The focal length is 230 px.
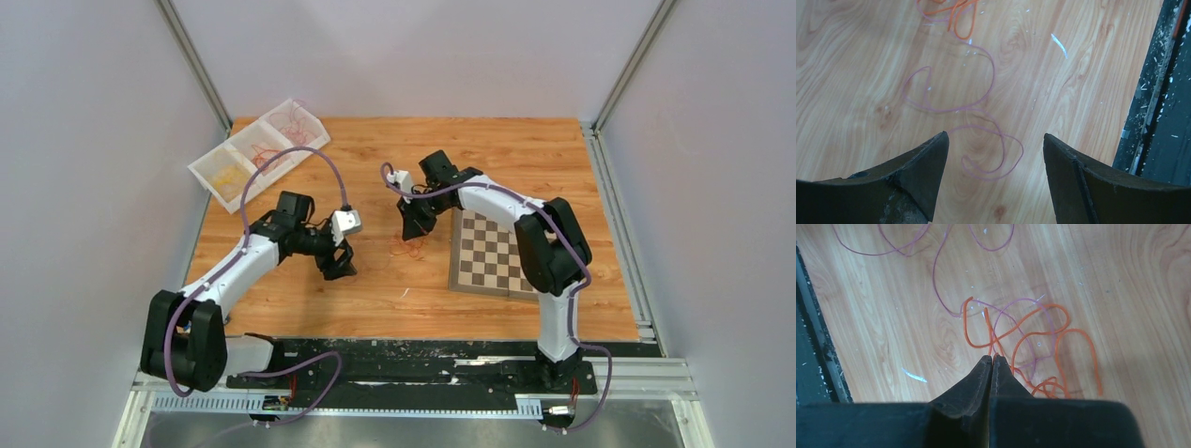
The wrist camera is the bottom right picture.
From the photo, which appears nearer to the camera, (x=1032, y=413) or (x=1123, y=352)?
(x=1032, y=413)

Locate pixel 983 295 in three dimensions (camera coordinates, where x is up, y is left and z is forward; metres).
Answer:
(0.035, 0.009, 0.204)

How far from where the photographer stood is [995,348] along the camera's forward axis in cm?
20.7

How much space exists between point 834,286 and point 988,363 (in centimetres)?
24.9

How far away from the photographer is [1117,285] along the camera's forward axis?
161mm

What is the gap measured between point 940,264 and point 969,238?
3.7 centimetres

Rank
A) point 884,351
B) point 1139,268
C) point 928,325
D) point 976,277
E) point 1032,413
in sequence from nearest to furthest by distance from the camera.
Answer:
point 1032,413
point 1139,268
point 976,277
point 928,325
point 884,351

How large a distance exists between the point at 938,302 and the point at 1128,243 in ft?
0.532

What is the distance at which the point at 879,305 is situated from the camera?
25.4cm

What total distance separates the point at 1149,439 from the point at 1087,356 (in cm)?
7.5

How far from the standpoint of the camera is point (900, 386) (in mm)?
261

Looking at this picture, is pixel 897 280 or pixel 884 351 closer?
pixel 897 280

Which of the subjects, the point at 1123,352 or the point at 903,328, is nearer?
the point at 1123,352

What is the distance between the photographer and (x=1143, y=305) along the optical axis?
0.515 ft

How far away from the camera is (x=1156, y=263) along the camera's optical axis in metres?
0.150

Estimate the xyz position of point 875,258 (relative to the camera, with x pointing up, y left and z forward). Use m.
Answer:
(0.080, 0.123, 0.245)

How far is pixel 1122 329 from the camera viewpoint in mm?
165

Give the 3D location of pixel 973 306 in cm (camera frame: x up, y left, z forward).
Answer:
(2.6, 1.7, 20.9)

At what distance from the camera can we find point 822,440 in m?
0.031

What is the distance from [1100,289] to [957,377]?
5.89 inches

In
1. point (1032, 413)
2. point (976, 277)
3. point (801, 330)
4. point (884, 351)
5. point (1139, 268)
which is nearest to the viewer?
point (1032, 413)

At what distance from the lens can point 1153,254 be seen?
0.150 meters

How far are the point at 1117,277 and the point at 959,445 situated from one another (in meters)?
0.157
